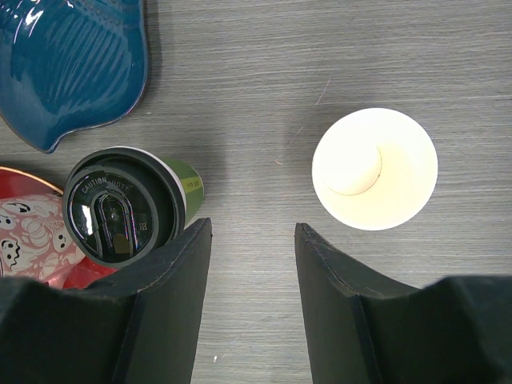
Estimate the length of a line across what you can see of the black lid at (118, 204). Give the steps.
Physical size ≈ 7.5 cm
Edge pixels: (71, 232), (162, 179)
Size in pixels = √((162 − 71)² + (232 − 179)²) = 105 px
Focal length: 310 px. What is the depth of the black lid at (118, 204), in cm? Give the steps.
Depth = focal length × physical size / size in pixels = 310 × 7.5 / 105 = 22.1 cm
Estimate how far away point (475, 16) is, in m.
0.287
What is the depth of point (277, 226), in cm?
32.9
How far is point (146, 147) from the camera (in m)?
0.329
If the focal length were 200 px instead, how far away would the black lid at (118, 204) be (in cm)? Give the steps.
Depth = focal length × physical size / size in pixels = 200 × 7.5 / 105 = 14.3 cm
